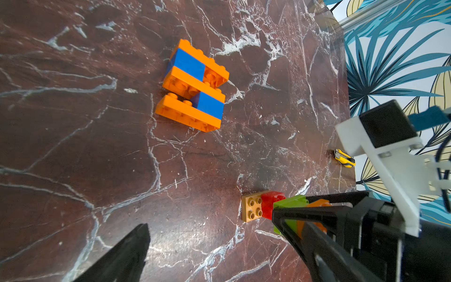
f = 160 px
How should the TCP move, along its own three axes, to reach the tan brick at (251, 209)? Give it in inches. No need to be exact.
Right 2 inches / down 4 inches / forward 4 inches
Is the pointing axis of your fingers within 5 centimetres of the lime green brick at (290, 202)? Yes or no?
No
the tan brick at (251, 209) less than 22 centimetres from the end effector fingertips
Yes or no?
Yes
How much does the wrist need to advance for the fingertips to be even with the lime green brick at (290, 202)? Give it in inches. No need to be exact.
3 inches
